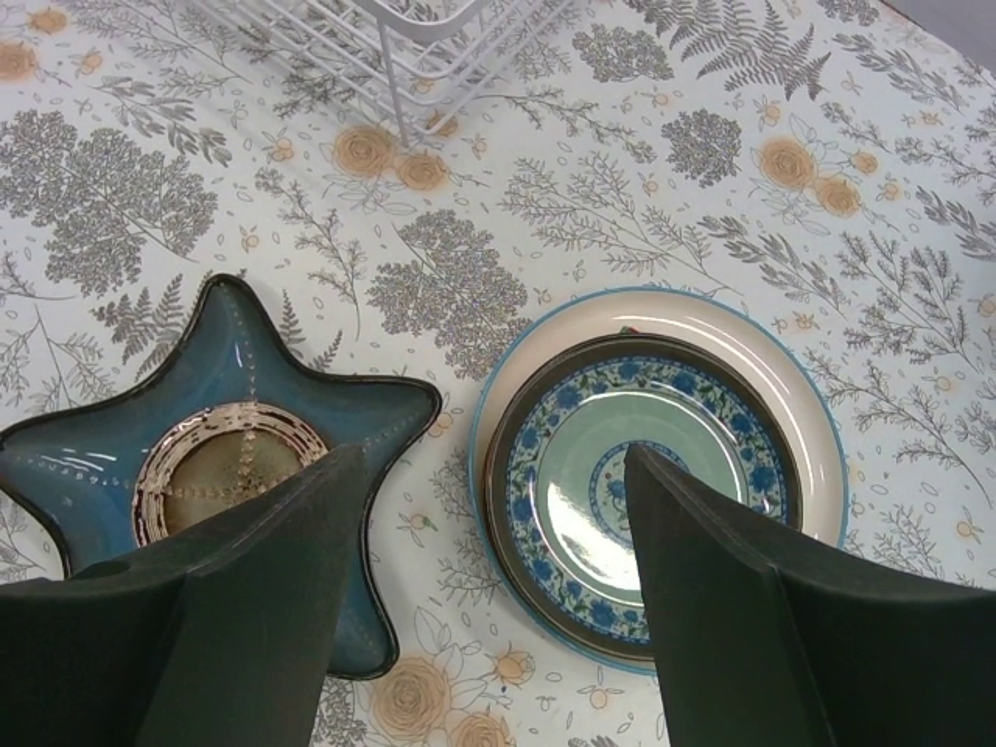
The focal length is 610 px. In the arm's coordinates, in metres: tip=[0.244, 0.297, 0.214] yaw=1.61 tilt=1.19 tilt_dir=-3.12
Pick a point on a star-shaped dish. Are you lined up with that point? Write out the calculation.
Star-shaped dish: pixel (73, 466)
Where the gripper would land if lowered straight down: (475, 522)
Error right in the picture ~ -0.202 m
Error up in the picture ~ 0.024 m
Picture right, in the arm's axes = (cos(yaw), sin(yaw)) = (cos(1.61), sin(1.61)) = (-0.039, 0.999)
Picture up, in the arm's axes = (-sin(yaw), cos(yaw)) = (-0.999, -0.039)
Move = error right * picture right + error up * picture up = -0.202 * (-0.039, 0.999) + 0.024 * (-0.999, -0.039) = (-0.016, -0.203) m
Goal = tip + move = (0.244, 0.297) + (-0.016, -0.203) = (0.228, 0.094) m
Distance to move = sqrt((-0.016)**2 + (-0.203)**2) = 0.204 m
Lined up (within 0.02 m)? 0.204 >= 0.02, so no
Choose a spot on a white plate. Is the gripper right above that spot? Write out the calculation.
White plate: pixel (696, 319)
Where the gripper would land if lowered straight down: (475, 522)
Error right in the picture ~ 0.126 m
Error up in the picture ~ 0.115 m
Picture right, in the arm's axes = (cos(yaw), sin(yaw)) = (cos(1.61), sin(1.61)) = (-0.039, 0.999)
Picture up, in the arm's axes = (-sin(yaw), cos(yaw)) = (-0.999, -0.039)
Move = error right * picture right + error up * picture up = 0.126 * (-0.039, 0.999) + 0.115 * (-0.999, -0.039) = (-0.120, 0.121) m
Goal = tip + move = (0.244, 0.297) + (-0.120, 0.121) = (0.124, 0.418) m
Distance to move = sqrt((-0.120)**2 + 0.121**2) = 0.170 m
Lined up (within 0.02 m)? 0.170 >= 0.02, so no
